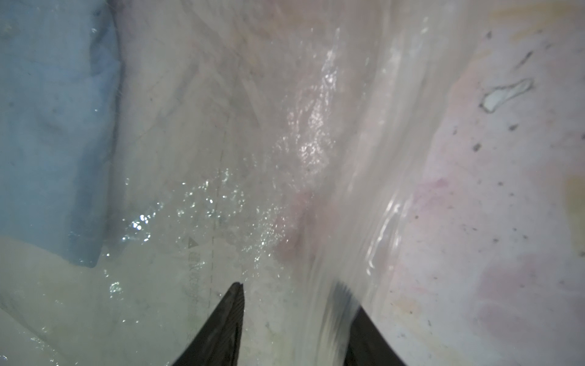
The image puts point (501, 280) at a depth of 4 inches.
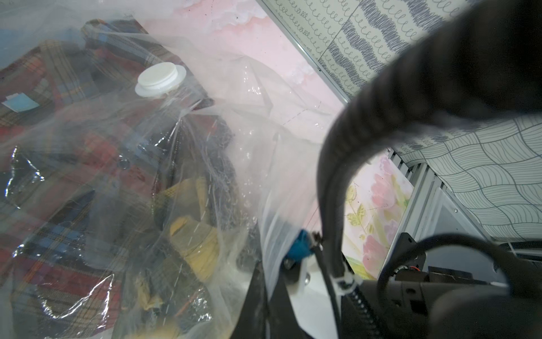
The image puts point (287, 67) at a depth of 17 inches.
